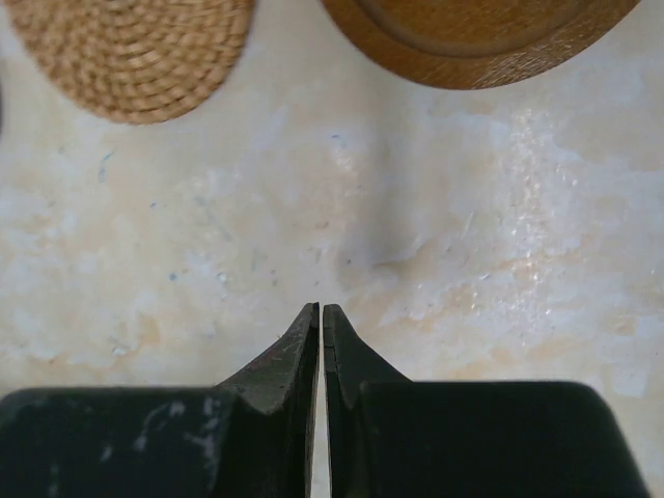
(1) Is it the case that the point at column 603, row 108 lies farther from the camera than the point at column 63, row 325?
1. Yes
2. No
Solution: 2
(2) Find the distance between the point at column 268, row 224 and the camera.
1. 29 millimeters
2. 172 millimeters
3. 53 millimeters
4. 95 millimeters
Solution: 2
(3) Give the 3D distance separating the point at column 99, row 112 and the point at column 25, row 153.
1. 52 millimeters
2. 31 millimeters
3. 86 millimeters
Solution: 1
